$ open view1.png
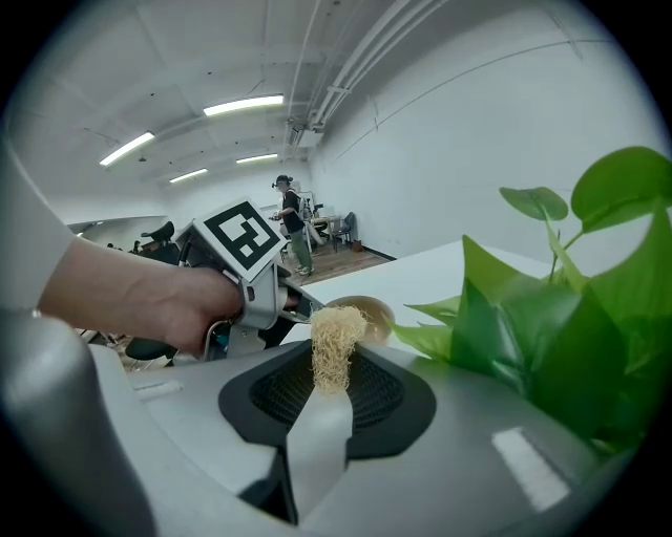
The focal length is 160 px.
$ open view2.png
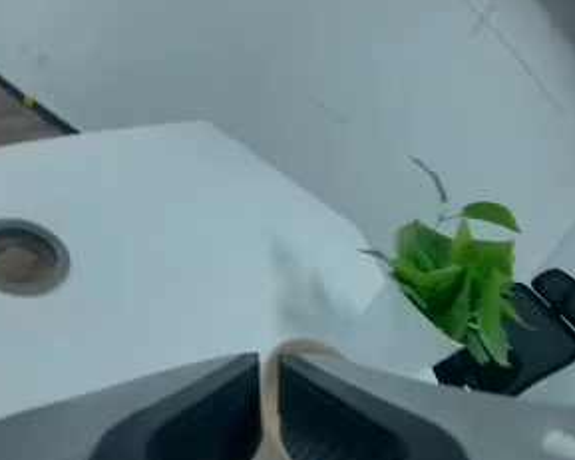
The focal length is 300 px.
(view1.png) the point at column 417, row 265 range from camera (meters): 0.47
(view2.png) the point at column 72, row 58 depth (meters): 1.43
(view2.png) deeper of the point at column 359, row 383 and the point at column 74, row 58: point at column 74, row 58
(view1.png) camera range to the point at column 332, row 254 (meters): 3.25
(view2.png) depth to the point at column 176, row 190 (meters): 0.37
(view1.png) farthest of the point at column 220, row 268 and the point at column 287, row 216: point at column 287, row 216
